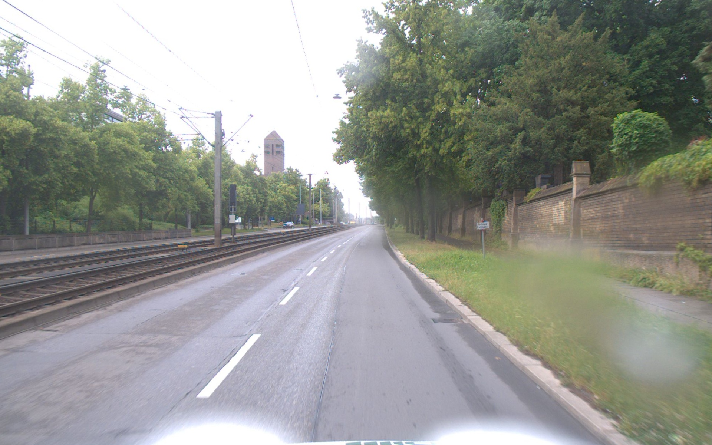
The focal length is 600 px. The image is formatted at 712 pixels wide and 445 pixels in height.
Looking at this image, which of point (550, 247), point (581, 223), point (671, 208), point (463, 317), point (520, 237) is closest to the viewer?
point (463, 317)

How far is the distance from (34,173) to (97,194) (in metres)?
6.50

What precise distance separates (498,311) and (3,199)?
121 feet

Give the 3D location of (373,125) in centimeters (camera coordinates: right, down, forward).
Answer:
(67, -484, 3269)

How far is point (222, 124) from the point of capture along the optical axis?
113 ft

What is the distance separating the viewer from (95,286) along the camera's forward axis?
1273 cm

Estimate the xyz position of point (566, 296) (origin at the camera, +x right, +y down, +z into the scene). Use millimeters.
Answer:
(3265, 1178, 9575)

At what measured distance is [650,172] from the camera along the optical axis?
13626mm

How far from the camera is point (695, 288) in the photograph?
37.1 ft

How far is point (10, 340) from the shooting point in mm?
7534

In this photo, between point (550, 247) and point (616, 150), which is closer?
point (616, 150)

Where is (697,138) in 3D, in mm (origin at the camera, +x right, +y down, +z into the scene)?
(7166, -1640, 12788)

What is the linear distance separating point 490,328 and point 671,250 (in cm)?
699

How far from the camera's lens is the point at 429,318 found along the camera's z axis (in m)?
9.64

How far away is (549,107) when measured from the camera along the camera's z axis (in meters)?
27.4

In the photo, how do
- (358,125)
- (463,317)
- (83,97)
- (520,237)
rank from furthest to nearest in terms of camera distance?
1. (83,97)
2. (358,125)
3. (520,237)
4. (463,317)

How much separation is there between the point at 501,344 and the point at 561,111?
75.5 ft

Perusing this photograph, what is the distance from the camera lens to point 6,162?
32.7 meters

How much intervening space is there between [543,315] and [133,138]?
1725 inches

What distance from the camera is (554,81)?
26.3 meters

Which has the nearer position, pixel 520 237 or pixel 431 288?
pixel 431 288

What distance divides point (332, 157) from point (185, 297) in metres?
31.9

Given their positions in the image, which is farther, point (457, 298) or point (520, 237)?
point (520, 237)
